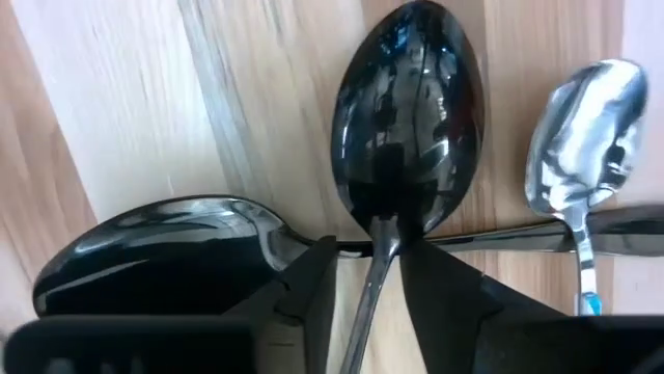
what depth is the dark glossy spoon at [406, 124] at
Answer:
87 mm
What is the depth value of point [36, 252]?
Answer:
106 mm
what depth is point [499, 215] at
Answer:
114 mm
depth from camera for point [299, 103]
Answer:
100 mm
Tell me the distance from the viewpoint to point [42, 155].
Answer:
98 mm
